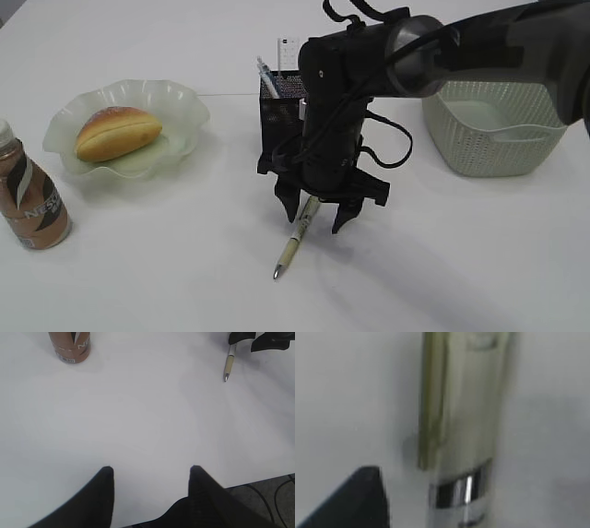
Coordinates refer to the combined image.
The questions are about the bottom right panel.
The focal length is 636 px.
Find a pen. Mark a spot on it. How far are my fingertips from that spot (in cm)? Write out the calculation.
Where the fingertips would meet: pixel (514, 482), depth ≈ 12.1 cm
Pen: pixel (467, 453), depth ≈ 12.0 cm
Forward = object depth − fingertip depth = 12.0 − 12.1 = -0.1 cm
Right of the fingertips ≈ -0.9 cm
Down from the fingertips ≈ -0.6 cm
Straight-line distance = √(forward² + right² + down²) = √((-0.1)² + (-0.9)² + (-0.6)²) = 1.1 cm
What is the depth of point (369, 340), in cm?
12.4
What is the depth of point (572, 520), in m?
0.132
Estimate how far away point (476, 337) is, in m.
0.111
